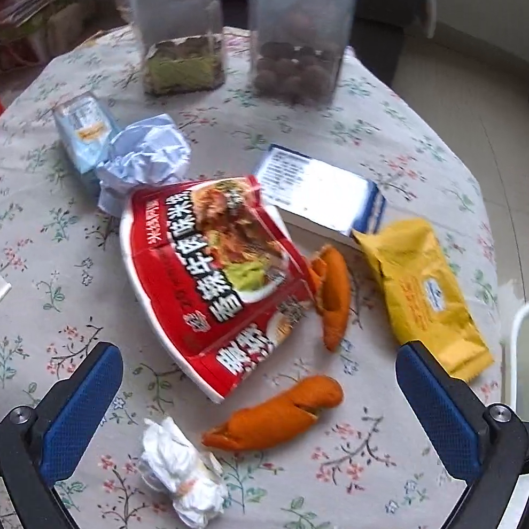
1. Between the crumpled white tissue and the white-blue box seen at column 317, row 191, which is tinier in actual size?
crumpled white tissue
2. Which is it in the photo: is the yellow packet to the left or to the right of the crumpled white tissue?
right
3. Judging by the image, which way, down or up, should the red noodle bowl lid go to reach the crumpled blue paper seen at column 146, row 158?
up
4. In the frame, is the red noodle bowl lid to the right or to the left of the white-blue box seen at column 317, row 191?
left
5. Using the wrist camera's axes, express the position of the crumpled blue paper seen at column 146, row 158 relative to the yellow packet seen at column 424, row 297 as left/right, up/down and forward/back distances. (in centimetres) Use signs: + is right and up and forward.
(-18, 9, -3)
